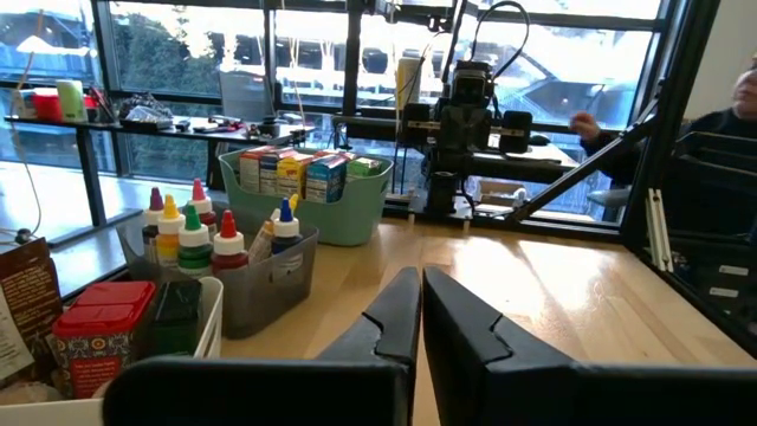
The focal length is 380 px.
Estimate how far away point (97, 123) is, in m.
2.074
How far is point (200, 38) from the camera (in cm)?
315.4
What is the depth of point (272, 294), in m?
0.396
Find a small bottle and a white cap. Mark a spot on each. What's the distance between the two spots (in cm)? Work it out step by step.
Small bottle: at (195, 247), depth: about 37.3 cm
White cap: at (227, 246), depth: about 36.3 cm
Difference in the image plane: about 3.6 cm
Depth difference = 37.3 - 36.3 = 1.0 cm
Total distance = sqrt(difference in the image plane^2 + depth difference^2) = sqrt(3.6^2 + 1.0^2) = 3.7 cm
